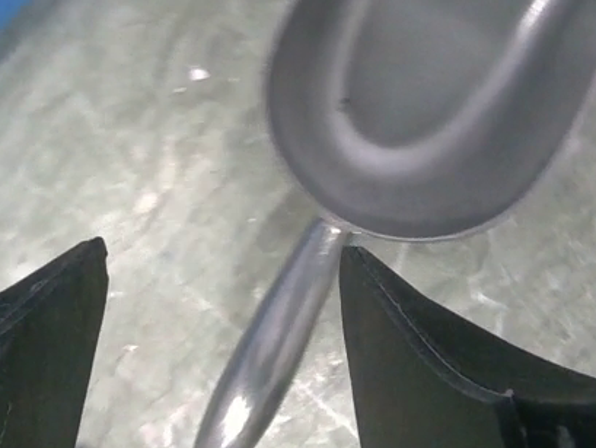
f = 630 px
Report the depth value at the spot at pixel (114, 320).
Answer:
23 centimeters
the spot at pixel (436, 75) or the spot at pixel (114, 345) nearer to camera
Answer:
The spot at pixel (436, 75)
what is distance of the spot at pixel (381, 439) to the camera
Answer:
11 centimeters
Estimate the distance from the camera to the spot at pixel (548, 134).
Answer:
19 centimeters
Is the gap between the camera and the spot at pixel (292, 288) smaller than 10 centimeters?
Answer:
No
Distance, the spot at pixel (381, 439) to the spot at pixel (179, 15)?
Answer:
15 centimeters
Give me the depth of the spot at pixel (179, 15).
Answer:
20 centimeters
Work out how far the spot at pixel (114, 320) is from the spot at pixel (292, 288).
Answer:
8 centimeters
